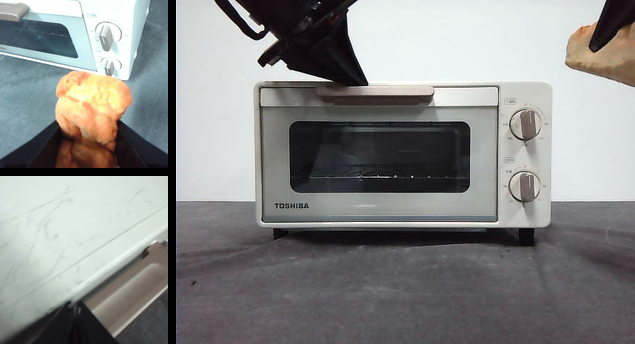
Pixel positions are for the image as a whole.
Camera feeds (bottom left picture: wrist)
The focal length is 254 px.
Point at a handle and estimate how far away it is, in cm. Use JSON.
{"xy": [138, 290], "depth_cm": 14.7}
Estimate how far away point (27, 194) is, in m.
0.153
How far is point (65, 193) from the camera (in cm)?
16.1
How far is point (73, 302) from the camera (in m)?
0.128
